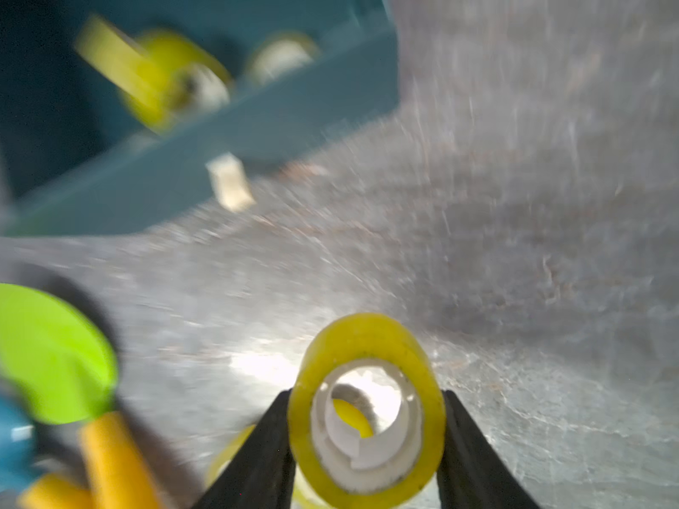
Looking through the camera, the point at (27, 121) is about 15 centimeters away.
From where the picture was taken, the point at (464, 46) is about 15 centimeters away.
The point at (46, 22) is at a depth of 18 centimeters.
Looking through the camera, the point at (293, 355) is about 18 centimeters away.
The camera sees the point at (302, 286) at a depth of 18 centimeters.
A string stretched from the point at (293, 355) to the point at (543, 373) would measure 14 centimeters.
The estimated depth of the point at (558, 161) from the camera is 14 centimeters.
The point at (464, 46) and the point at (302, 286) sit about 16 centimeters from each other.
